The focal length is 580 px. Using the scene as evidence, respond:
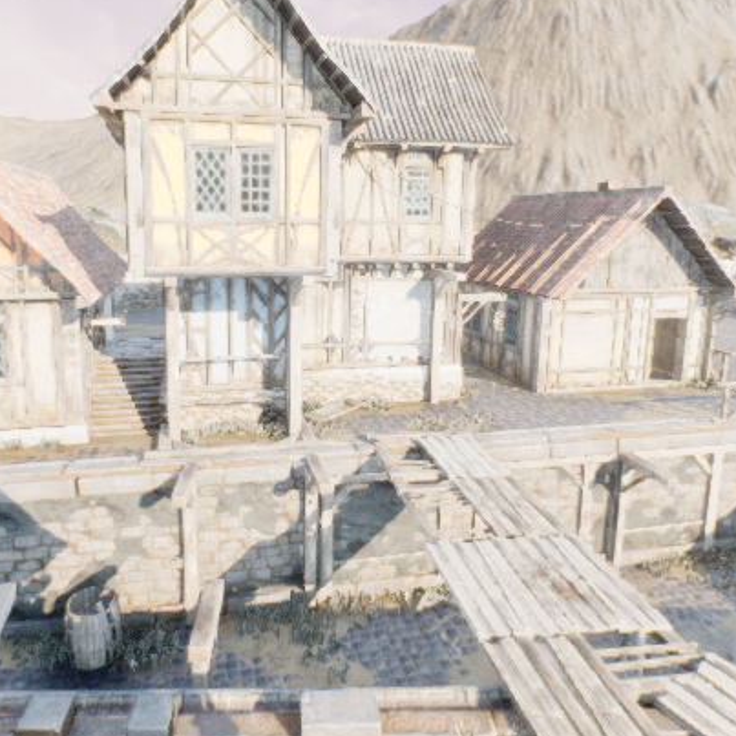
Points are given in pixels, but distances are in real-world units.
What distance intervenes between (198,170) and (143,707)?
8.51 metres

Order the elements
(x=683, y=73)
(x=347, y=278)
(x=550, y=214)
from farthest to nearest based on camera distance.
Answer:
(x=683, y=73)
(x=550, y=214)
(x=347, y=278)

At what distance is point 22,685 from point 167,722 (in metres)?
6.88

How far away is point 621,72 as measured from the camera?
68843mm

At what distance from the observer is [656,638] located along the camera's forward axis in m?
7.94

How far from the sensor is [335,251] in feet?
38.4

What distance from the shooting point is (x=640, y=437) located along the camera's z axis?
1501cm

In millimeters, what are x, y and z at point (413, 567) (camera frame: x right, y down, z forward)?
(954, 4462, 14095)

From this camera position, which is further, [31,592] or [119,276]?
[119,276]

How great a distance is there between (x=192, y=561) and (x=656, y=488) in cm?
1125

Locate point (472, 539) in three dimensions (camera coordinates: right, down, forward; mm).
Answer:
(1544, 2590, 9584)

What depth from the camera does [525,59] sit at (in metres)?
74.5

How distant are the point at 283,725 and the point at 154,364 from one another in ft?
34.9

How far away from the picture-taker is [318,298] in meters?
15.6

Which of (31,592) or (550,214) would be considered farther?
(550,214)

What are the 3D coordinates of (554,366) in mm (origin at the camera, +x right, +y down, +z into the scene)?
(5441, -158, 18227)

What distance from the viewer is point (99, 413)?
13.6 m

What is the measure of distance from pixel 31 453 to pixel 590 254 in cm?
1521

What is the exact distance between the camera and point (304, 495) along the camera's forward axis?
12.7 metres

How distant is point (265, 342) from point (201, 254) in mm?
3454

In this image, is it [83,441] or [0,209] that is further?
[83,441]

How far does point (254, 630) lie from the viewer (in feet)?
40.8

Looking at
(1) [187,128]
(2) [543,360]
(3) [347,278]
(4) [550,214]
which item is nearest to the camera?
(1) [187,128]
